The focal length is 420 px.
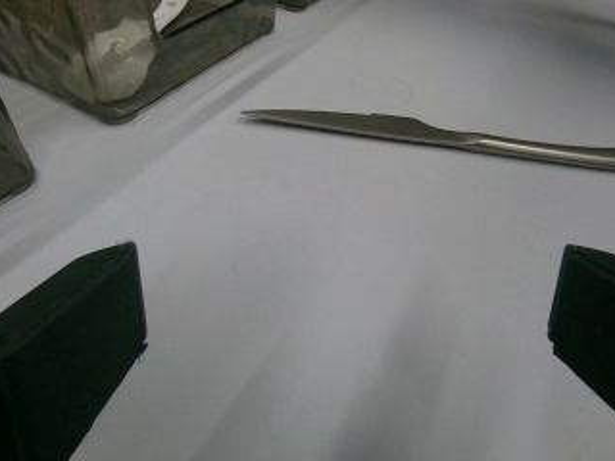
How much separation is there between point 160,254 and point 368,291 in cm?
8.3

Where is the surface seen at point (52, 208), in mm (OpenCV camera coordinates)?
(-106, -9, 173)

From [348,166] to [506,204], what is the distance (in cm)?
8.0

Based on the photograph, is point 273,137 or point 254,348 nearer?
point 254,348

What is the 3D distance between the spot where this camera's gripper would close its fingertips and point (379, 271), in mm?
61

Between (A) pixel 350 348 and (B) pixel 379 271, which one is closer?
(A) pixel 350 348

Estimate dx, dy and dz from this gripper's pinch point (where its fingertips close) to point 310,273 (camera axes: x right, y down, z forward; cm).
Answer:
(-0.9, 1.0, 5.3)

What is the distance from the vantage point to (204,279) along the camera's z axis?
0.159m

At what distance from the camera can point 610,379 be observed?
72 millimetres

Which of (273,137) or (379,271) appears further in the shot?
(273,137)

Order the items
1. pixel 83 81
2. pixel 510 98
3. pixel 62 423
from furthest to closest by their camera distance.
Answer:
pixel 510 98 → pixel 83 81 → pixel 62 423

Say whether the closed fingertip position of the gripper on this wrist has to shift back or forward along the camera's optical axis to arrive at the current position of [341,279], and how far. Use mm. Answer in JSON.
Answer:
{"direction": "forward", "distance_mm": 53}

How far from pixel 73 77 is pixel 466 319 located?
0.676 ft

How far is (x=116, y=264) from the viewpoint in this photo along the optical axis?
0.244 feet

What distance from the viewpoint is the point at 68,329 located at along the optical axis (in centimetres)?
6.2

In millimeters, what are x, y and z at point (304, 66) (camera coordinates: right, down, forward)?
(-2, -106, 268)

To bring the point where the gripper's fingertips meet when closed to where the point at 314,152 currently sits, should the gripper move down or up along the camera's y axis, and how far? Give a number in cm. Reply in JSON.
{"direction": "up", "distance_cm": 4.7}

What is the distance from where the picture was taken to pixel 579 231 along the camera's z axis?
199mm

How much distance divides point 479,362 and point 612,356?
3.27 inches

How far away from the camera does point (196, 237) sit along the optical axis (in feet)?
0.563

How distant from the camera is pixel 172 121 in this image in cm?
21.8

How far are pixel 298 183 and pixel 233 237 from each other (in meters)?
0.044

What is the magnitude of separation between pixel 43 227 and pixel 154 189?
46 mm

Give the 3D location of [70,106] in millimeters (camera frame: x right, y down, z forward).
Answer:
(-124, -65, 217)

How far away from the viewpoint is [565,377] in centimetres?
15.0

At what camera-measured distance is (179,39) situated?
8.58 inches

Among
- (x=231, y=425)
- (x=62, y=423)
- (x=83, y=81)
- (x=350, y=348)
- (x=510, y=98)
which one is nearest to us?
(x=62, y=423)
